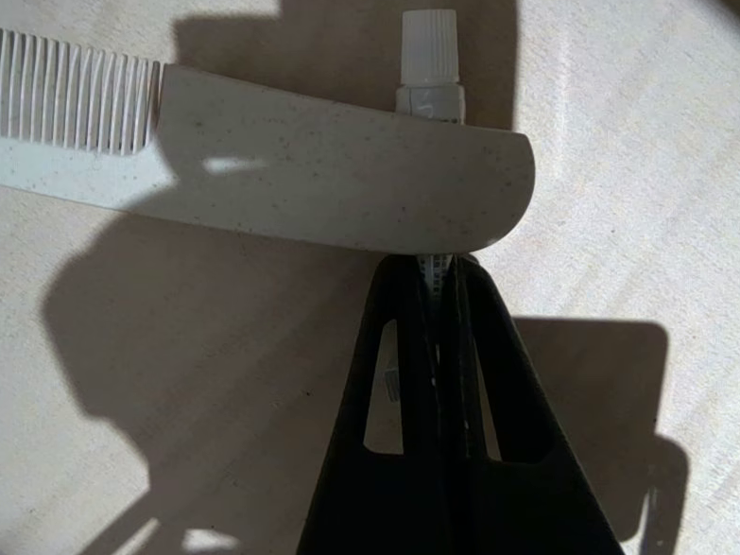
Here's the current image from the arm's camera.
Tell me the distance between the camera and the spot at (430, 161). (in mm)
Looks like 99 mm.

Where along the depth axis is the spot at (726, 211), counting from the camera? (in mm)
Looks like 111 mm.

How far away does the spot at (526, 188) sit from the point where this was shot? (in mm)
I'd say 106 mm.

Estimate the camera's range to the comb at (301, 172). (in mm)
The comb at (301, 172) sits about 101 mm away.

